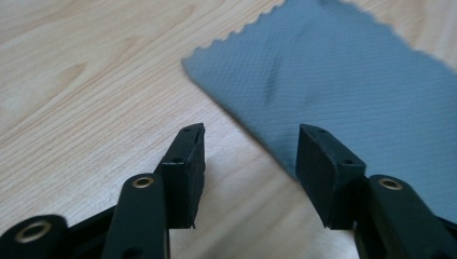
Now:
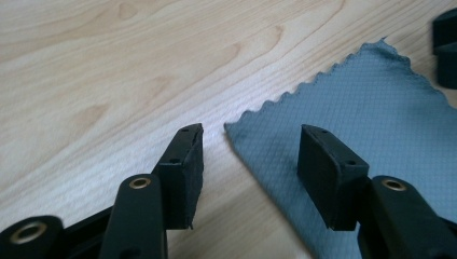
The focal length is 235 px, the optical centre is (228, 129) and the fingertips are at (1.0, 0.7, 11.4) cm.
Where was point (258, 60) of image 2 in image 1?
[209, 15]
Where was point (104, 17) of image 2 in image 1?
[77, 2]
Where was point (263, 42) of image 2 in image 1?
[213, 1]
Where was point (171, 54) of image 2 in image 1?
[136, 20]
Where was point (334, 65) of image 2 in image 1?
[274, 6]
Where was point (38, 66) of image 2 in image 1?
[26, 43]
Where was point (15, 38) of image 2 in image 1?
[6, 26]
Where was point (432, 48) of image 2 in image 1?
out of view
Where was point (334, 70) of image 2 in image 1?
[275, 11]
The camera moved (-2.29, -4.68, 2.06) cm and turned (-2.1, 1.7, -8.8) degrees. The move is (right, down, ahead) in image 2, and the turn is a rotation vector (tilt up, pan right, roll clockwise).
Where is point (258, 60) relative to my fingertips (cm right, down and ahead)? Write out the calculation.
Match in image 1: (209, 15)
Lens distortion: small
Without the rotation = (209, 15) rotated by (2.1, -1.7, 8.8) degrees = (220, 2)
Disparity in y = 2 − 60 = -58 px
Pixels from centre = 2 − 129 = -127 px
Depth = (focal length × move down − pixels from centre × move ahead) / disparity = (235 × (-4.68) − (-127) × 2.06) / (-58) = (-1099.8 − (-261.62)) / (-58) = -838.18 / (-58) = 14.5 cm
Right of the camera = (x − centre x) × depth / focal length = (258 − 228) × 14.5 / 235 = 1.9 cm
Down from the camera = (y − centre y) × depth / focal length = (60 − 129) × 14.5 / 235 = -4.3 cm
Offset = (right, down, depth) − fingertips = (1.9, -4.3, 14.5) − (1.0, 0.7, 11.4) = (0.9, -5.0, 3.1) cm
Is that point where the fingertips would close? no
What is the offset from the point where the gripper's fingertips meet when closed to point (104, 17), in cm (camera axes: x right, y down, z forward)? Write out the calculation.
Match in image 1: (77, 2)
Lens distortion: small
Without the rotation = (77, 2) rotated by (2.1, -1.7, 8.8) degrees = (86, -35)
Disparity in y = -35 − 17 = -52 px
Pixels from centre = -35 − 129 = -164 px
Depth = (focal length × move down − pixels from centre × move ahead) / disparity = (235 × (-4.68) − (-164) × 2.06) / (-52) = (-1099.8 − (-337.84)) / (-52) = -761.96 / (-52) = 14.7 cm
Right of the camera ≈ -7.9 cm
Down from the camera ≈ -7.1 cm
Offset = (right, down, depth) − fingertips = (-7.9, -7.1, 14.7) − (1.0, 0.7, 11.4) = (-8.9, -7.8, 3.3) cm
Is that point where the fingertips would close? no
